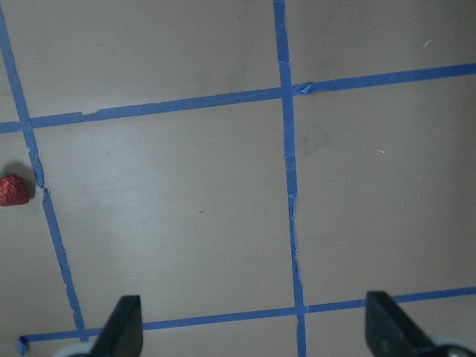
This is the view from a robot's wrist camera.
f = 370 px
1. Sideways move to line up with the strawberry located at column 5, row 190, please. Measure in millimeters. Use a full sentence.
Lining my fingers up with the strawberry located at column 5, row 190 takes a sideways move of 208 millimeters left.
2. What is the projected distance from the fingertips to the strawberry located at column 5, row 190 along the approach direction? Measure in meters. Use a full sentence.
Moving straight along its axis, the tool tip reaches the level of the strawberry located at column 5, row 190 after 0.169 meters.
